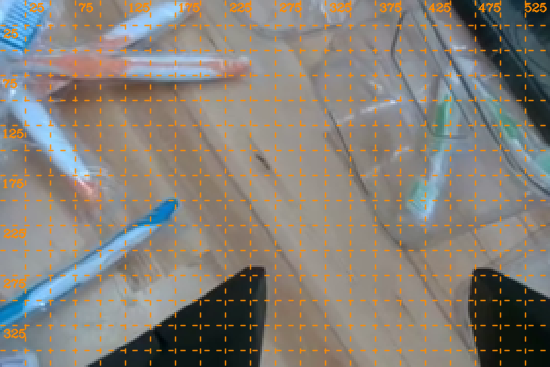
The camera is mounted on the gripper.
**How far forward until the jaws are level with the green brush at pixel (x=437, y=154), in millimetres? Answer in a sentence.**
The green brush at pixel (x=437, y=154) is 177mm ahead.

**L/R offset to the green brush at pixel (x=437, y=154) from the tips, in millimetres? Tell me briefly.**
Best guess: 54mm right.

